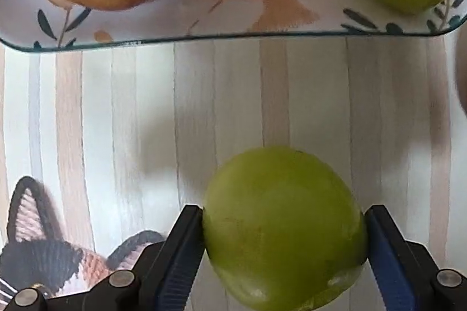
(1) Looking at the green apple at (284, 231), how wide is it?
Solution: about 4.9 cm
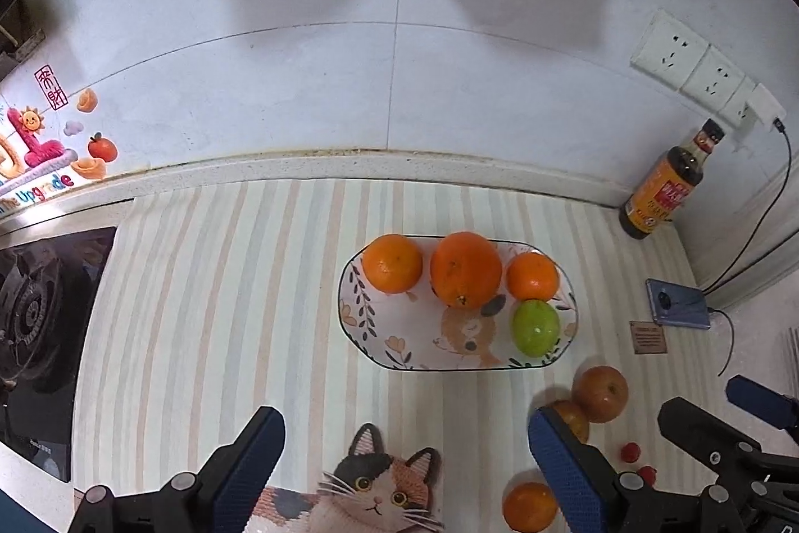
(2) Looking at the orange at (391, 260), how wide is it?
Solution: about 6.1 cm
